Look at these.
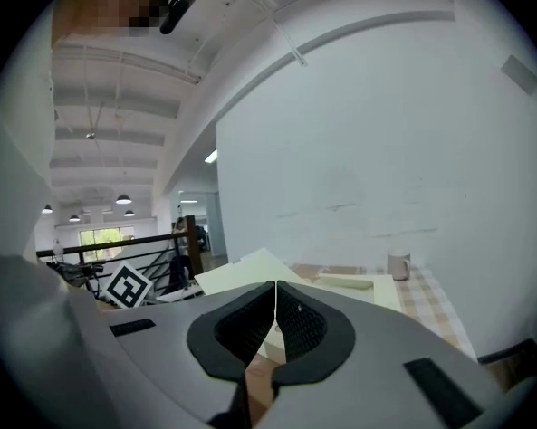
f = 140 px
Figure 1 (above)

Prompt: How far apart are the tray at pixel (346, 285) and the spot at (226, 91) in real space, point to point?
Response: 175 cm.

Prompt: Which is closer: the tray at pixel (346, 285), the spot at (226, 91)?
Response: The tray at pixel (346, 285).

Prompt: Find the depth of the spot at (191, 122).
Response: 169 cm.

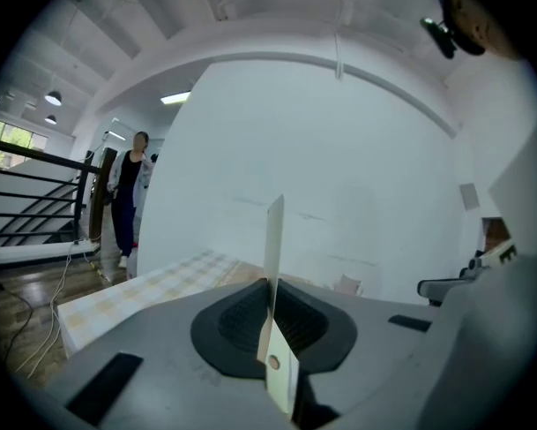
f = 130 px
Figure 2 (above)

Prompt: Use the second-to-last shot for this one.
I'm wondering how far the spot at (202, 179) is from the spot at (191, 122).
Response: 292 cm.

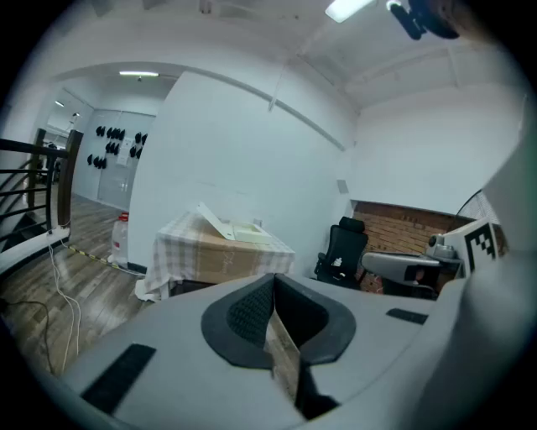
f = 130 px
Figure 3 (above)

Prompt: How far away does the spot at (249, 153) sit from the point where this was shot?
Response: 116 cm.

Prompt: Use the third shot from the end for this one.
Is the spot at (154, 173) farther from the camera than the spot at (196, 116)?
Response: Yes.

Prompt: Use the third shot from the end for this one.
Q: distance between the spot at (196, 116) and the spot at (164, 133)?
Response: 255 cm.

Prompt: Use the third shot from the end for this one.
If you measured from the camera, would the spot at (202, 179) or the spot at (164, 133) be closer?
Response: The spot at (164, 133).

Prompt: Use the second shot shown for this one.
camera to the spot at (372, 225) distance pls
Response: 55 cm.

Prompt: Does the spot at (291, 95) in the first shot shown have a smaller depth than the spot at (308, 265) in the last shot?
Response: Yes.

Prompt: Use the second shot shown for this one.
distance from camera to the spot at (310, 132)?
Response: 60 cm.

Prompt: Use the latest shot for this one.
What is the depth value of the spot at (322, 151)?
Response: 150 cm.

